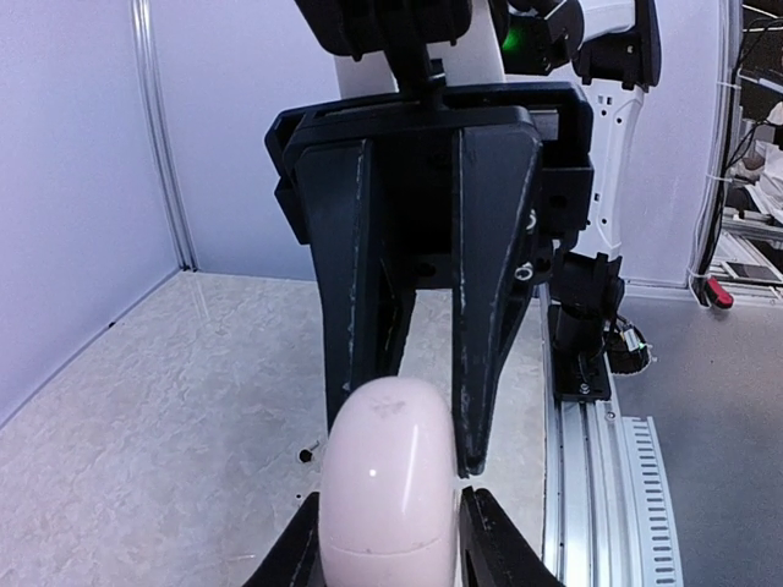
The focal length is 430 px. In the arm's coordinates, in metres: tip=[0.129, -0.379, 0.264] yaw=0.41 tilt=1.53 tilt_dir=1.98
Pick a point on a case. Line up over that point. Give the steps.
Case: at (389, 489)
Going straight down, the gripper lands at: (398, 508)
Offset right in the picture ≈ 0.000 m
Offset up in the picture ≈ -0.017 m (measured in the arm's xy plane; from this camera angle, the point appears above the landing spot)
Picture right, in the arm's axes = (cos(yaw), sin(yaw)) = (cos(0.41), sin(0.41)) = (0.917, 0.399)
Picture up, in the arm's axes = (-sin(yaw), cos(yaw)) = (-0.399, 0.917)
Move = offset right × picture right + offset up × picture up = 0.000 × (0.917, 0.399) + (-0.017) × (-0.399, 0.917) = (0.007, -0.016) m
Goal = tip + move = (0.129, -0.379) + (0.007, -0.016) = (0.136, -0.395) m
Length of the move = √(0.007² + (-0.016)²) = 0.017 m
Lined up before moving (within 0.02 m)? 0.017 < 0.02, so yes
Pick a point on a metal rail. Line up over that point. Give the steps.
Metal rail: at (600, 489)
Going straight down, the gripper lands at: (398, 508)
Offset right in the picture ≈ 0.180 m
Offset up in the picture ≈ 0.157 m
Picture right, in the arm's axes = (cos(yaw), sin(yaw)) = (cos(0.41), sin(0.41)) = (0.917, 0.399)
Picture up, in the arm's axes = (-sin(yaw), cos(yaw)) = (-0.399, 0.917)
Move = offset right × picture right + offset up × picture up = 0.180 × (0.917, 0.399) + 0.157 × (-0.399, 0.917) = (0.102, 0.216) m
Goal = tip + move = (0.129, -0.379) + (0.102, 0.216) = (0.231, -0.163) m
Length of the move = √(0.102² + 0.216²) = 0.239 m
Lined up before moving (within 0.02 m)? 0.239 ≥ 0.02, so no
